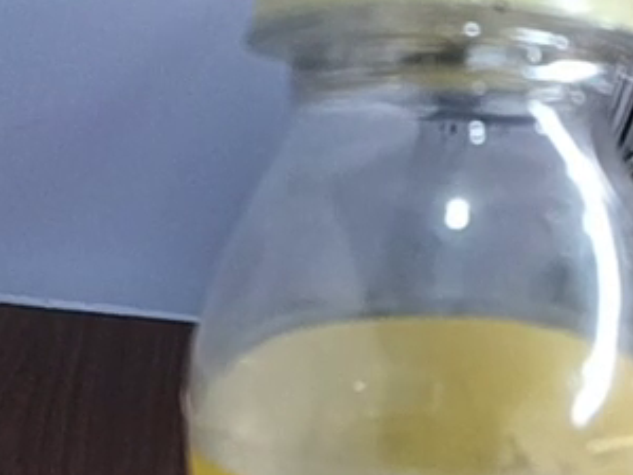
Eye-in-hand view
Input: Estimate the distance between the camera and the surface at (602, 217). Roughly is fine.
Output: Somewhere near 0.05 meters.
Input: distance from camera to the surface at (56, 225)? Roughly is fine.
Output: Approximately 0.71 meters.
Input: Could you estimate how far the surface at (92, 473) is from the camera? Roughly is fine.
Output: 0.50 meters.
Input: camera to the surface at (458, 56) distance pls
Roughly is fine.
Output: It's 0.05 meters away.
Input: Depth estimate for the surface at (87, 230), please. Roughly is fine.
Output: 0.71 meters.
